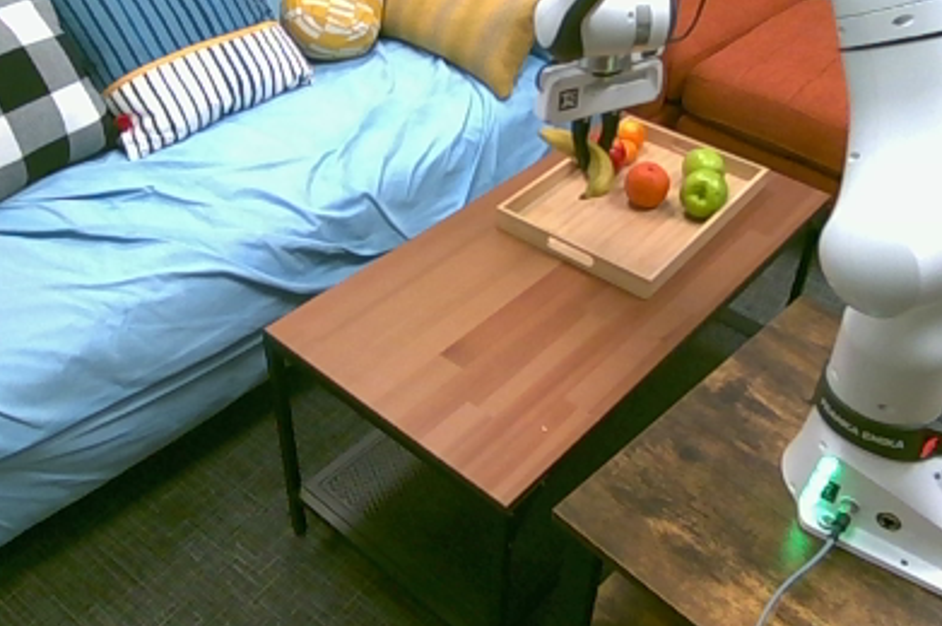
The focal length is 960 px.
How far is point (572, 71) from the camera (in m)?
1.326
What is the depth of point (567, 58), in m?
1.190
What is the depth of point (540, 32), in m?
1.196
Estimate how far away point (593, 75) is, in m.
1.335
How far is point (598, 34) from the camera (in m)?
1.174
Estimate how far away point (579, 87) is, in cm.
134.2
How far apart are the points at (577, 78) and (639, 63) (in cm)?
9.8
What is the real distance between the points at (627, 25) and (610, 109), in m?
0.227
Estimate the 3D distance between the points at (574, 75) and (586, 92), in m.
0.037
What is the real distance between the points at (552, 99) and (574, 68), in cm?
5.4
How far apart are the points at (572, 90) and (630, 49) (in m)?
0.143
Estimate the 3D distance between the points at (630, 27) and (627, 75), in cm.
19.2
